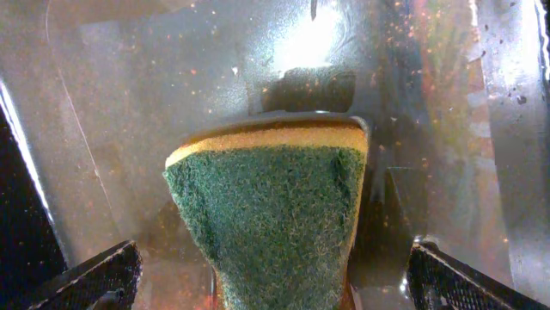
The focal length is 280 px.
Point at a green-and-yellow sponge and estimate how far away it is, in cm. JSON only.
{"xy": [267, 207], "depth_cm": 7.5}
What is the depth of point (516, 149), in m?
0.086
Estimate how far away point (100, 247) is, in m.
0.104
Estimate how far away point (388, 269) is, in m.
0.096
